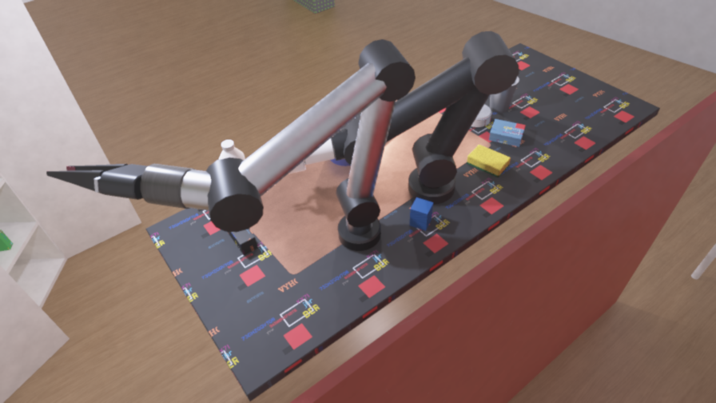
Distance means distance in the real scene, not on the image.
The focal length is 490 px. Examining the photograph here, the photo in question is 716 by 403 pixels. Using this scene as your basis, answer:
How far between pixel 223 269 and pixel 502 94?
931mm

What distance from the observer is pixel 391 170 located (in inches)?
52.36

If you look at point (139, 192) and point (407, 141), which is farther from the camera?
point (407, 141)

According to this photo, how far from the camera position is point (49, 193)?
2.058m

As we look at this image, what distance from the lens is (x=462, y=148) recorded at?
4.539 ft

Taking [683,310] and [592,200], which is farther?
[683,310]

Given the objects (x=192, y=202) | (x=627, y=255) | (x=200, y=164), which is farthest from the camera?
(x=200, y=164)

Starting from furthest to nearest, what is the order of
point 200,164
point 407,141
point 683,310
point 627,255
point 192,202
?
point 200,164 → point 683,310 → point 627,255 → point 407,141 → point 192,202

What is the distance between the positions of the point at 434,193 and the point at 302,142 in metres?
0.531

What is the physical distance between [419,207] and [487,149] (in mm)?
317

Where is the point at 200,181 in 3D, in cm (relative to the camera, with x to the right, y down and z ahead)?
(-23.6, -3.0, 72.5)

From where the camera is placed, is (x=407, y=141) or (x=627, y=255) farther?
(x=627, y=255)

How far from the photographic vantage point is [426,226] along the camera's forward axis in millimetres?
1166

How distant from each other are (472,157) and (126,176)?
34.68 inches

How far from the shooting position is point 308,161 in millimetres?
1145

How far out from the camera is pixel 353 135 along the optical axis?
112.0 centimetres

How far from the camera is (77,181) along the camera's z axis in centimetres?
76.7

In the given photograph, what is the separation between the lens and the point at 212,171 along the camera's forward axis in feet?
2.402

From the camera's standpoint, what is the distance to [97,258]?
2.285m

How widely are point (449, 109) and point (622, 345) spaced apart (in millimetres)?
1374

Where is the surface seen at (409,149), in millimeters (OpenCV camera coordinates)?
(147, -147, 1388)

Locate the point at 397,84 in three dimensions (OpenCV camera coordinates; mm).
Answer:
(69, -205, 852)

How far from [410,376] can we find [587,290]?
0.852m
